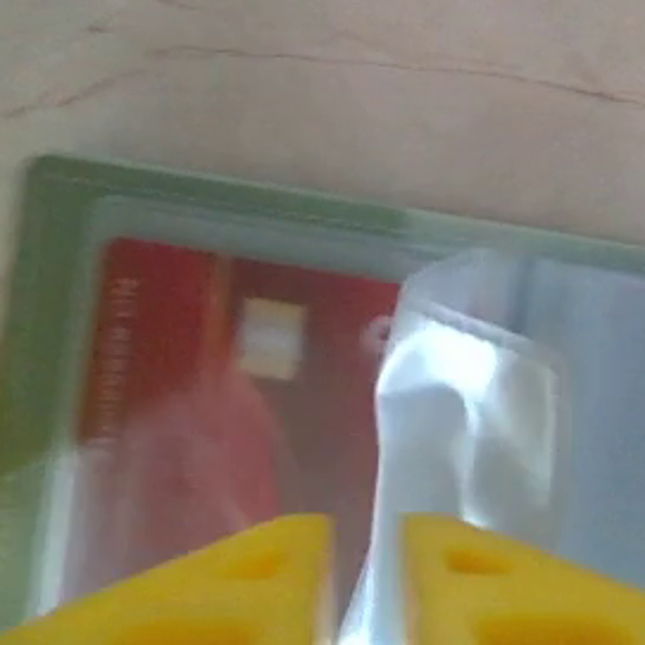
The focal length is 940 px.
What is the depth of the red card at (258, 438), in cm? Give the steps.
Actual span ≈ 4.7 cm
Edges: (80, 416), (378, 453)
Apparent span = √((378 - 80)² + (453 - 416)²) = 300 px
Distance from the camera = focal length · actual span / apparent span = 940 · 4.7 / 300 = 14.7 cm
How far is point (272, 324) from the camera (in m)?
0.14
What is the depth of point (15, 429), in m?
0.15
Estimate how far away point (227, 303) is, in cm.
14.0
